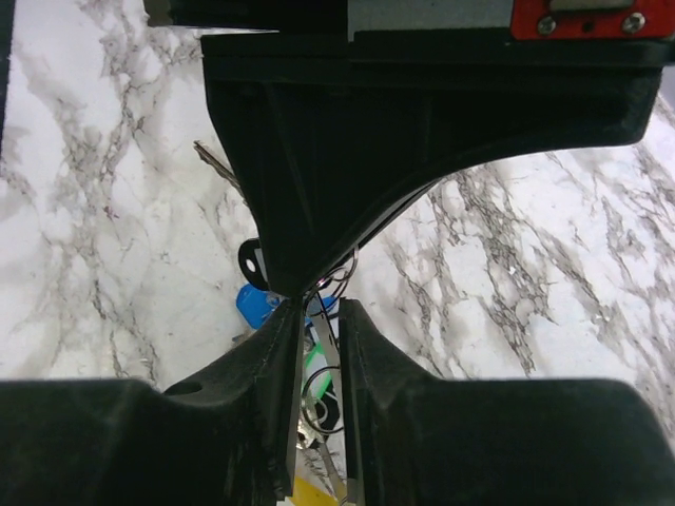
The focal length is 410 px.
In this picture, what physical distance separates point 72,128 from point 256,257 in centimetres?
28.2

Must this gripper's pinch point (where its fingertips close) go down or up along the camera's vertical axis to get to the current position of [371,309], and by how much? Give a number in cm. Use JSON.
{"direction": "down", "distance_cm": 2.2}

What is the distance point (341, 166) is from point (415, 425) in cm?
8.6

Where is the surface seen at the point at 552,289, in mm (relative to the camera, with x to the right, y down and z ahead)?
(188, 30, 366)

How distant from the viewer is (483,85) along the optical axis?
69 millimetres

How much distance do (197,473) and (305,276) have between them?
0.091 metres

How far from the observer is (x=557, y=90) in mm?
64

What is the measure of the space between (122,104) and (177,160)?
0.076 meters

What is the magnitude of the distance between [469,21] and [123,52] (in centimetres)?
41.8

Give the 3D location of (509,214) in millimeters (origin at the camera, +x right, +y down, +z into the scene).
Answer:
(160, -39, 391)

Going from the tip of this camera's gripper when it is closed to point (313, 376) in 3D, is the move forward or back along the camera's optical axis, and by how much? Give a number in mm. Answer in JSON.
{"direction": "forward", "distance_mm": 144}

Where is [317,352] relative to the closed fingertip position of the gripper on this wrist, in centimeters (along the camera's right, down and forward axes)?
(-1.1, 5.1, 15.4)

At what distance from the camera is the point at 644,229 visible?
16.46 inches

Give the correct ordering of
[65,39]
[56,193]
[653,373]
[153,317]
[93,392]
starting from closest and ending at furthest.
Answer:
[93,392] → [153,317] → [56,193] → [653,373] → [65,39]

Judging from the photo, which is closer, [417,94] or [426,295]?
[417,94]

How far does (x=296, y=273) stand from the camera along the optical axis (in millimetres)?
139

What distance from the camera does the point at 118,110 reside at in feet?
1.164

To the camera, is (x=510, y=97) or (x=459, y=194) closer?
(x=510, y=97)

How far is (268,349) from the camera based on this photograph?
0.313ft

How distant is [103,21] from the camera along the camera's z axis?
392 mm

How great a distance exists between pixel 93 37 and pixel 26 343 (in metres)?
0.286

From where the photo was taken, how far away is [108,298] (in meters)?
0.291

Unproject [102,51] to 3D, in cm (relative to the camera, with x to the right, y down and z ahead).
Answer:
(-22.0, -19.0, 37.8)

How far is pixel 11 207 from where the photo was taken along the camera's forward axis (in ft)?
0.997

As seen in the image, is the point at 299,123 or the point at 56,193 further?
the point at 56,193

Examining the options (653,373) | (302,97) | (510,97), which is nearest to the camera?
(510,97)

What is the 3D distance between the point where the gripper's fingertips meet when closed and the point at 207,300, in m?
0.180
